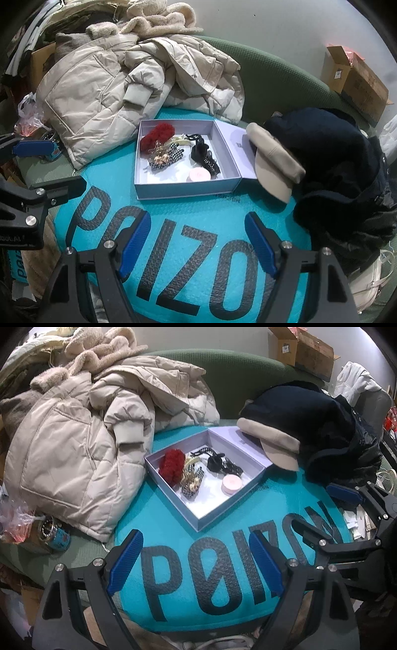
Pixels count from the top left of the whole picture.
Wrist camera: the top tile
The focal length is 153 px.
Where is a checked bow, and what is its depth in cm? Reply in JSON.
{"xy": [166, 155], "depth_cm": 35.5}
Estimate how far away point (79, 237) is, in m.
0.228
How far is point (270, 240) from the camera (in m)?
0.077
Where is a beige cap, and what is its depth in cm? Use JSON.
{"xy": [273, 159], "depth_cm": 32.2}
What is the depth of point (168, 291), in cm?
20.2
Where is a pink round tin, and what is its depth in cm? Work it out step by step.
Location: (199, 175)
Endpoints: (188, 174), (210, 174)
Size in the image = 210 - 188 = 22 px
True size ~ 5.2 cm
Depth = focal length * true size / size in the image = 153 * 5.2 / 22 = 36.2 cm
